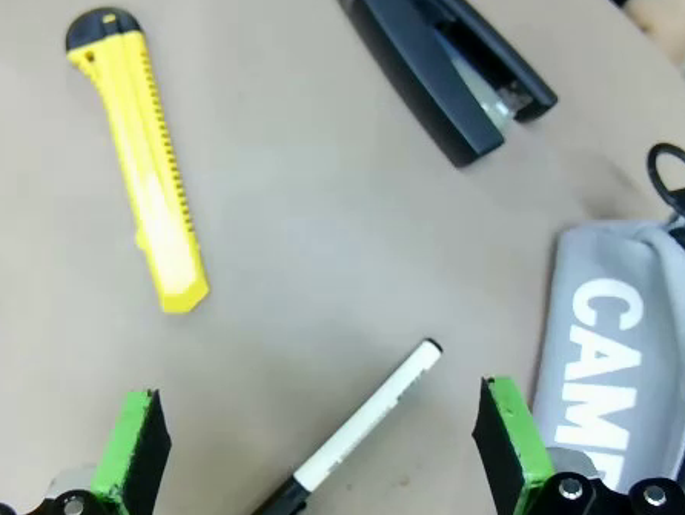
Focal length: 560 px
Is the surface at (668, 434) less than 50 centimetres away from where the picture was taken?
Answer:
yes
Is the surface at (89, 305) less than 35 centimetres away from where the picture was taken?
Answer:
yes
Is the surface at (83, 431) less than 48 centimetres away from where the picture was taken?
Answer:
yes
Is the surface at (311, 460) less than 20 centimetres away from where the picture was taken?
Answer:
no
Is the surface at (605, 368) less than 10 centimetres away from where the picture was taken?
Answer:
no
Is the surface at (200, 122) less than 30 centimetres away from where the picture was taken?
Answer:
yes
